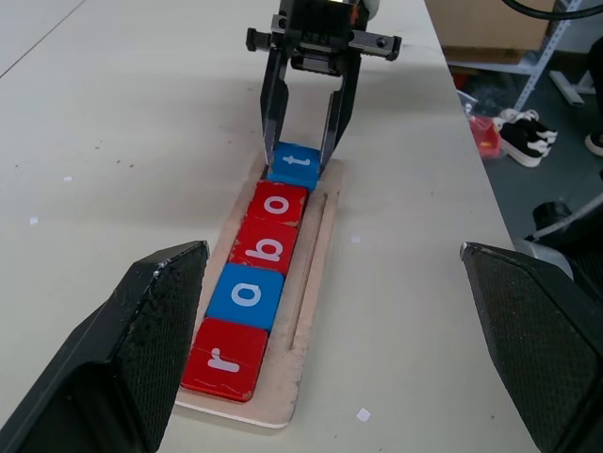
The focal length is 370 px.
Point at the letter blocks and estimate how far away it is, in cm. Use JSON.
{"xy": [258, 275], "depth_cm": 19.0}
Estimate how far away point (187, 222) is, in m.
0.224
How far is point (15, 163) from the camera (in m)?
0.249
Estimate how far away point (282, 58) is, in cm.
22.7
